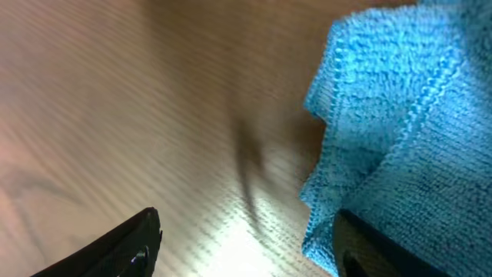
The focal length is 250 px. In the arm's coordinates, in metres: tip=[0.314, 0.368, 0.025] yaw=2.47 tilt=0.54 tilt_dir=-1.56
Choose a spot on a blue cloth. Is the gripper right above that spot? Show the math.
Blue cloth: pixel (398, 96)
Spot straight below the gripper: (267, 205)
Gap right in the image ≈ 0.055 m
Gap up in the image ≈ 0.051 m
Image right, in the arm's axes = (cos(yaw), sin(yaw)) = (cos(2.47), sin(2.47)) = (-0.783, 0.622)
Image up, in the arm's axes = (-sin(yaw), cos(yaw)) = (-0.622, -0.783)
Move = gap right × image right + gap up × image up = 0.055 × (-0.783, 0.622) + 0.051 × (-0.622, -0.783) = (-0.075, -0.006) m
Goal = tip + move = (0.314, 0.368) + (-0.075, -0.006) = (0.239, 0.362) m
Distance to move = √((-0.075)² + (-0.006)²) = 0.075 m
Lined up (within 0.02 m)? 0.075 ≥ 0.02, so no
